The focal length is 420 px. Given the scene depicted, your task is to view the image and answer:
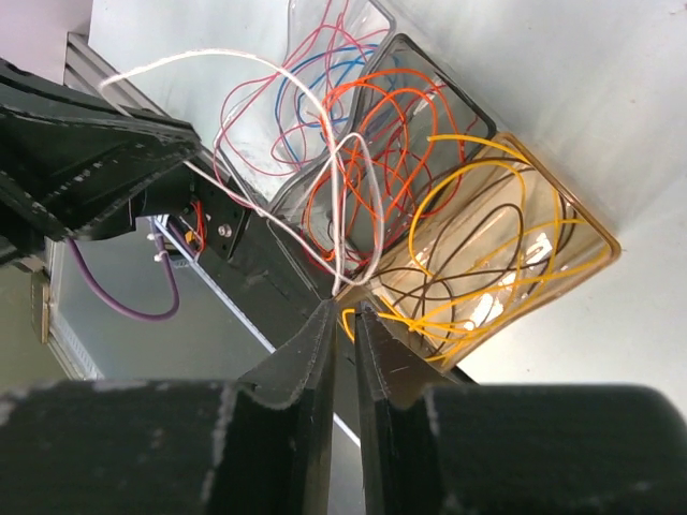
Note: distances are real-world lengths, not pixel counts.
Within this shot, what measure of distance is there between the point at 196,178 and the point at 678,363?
0.43m

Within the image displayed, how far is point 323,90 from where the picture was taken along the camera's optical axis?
1.109ft

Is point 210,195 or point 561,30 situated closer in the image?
point 561,30

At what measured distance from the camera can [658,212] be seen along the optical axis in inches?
8.84

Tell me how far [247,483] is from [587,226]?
259 millimetres

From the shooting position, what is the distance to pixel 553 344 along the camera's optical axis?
0.27 meters

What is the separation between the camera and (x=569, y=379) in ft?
0.87

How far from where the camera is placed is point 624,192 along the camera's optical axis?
232 mm

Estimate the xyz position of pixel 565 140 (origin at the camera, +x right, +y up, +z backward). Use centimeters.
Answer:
(13.2, 6.8, -24.5)

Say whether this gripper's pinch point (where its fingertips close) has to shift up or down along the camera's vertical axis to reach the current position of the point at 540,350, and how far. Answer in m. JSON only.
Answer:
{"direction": "down", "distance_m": 0.047}

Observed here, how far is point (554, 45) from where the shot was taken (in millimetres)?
240

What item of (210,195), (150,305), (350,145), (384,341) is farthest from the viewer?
(150,305)

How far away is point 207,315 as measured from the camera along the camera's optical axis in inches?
19.24

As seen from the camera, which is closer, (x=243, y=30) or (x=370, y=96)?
(x=370, y=96)

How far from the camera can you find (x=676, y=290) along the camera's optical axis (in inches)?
8.87

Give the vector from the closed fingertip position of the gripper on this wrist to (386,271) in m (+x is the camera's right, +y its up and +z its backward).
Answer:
(0.034, 0.004, -0.170)

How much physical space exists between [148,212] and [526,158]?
0.36m

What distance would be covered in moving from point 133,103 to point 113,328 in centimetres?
34.7

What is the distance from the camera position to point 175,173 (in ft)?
1.37

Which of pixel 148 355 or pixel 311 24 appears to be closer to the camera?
pixel 311 24

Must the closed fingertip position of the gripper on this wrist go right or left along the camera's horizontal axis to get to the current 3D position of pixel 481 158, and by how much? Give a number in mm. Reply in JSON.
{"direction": "right", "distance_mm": 73}

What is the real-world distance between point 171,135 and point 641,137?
0.826 feet

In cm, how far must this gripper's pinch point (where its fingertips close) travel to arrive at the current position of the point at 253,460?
10.5

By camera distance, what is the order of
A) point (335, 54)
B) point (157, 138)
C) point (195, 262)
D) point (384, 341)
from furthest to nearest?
point (195, 262), point (335, 54), point (157, 138), point (384, 341)

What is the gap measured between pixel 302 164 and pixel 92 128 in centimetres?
19.1

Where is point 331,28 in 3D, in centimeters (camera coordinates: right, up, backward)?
(-0.9, 17.7, -32.5)

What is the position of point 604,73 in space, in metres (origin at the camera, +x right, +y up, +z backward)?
(0.145, 0.100, -0.228)
